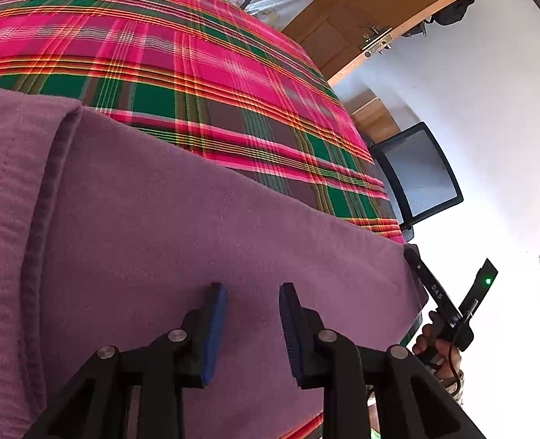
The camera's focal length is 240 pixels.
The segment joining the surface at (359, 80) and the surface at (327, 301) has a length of 59 in.
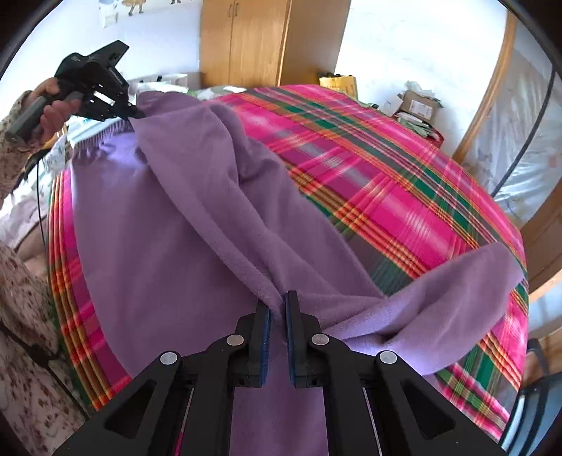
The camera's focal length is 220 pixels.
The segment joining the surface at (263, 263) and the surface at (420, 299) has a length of 5 in.
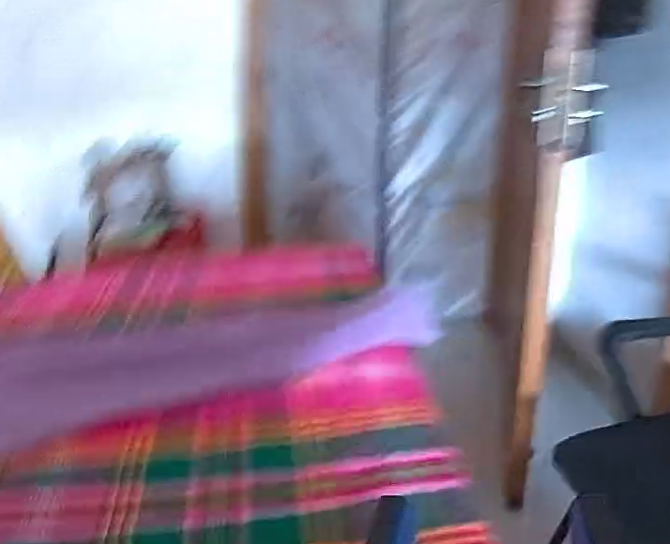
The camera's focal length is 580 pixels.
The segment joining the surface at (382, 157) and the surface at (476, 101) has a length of 15 in.
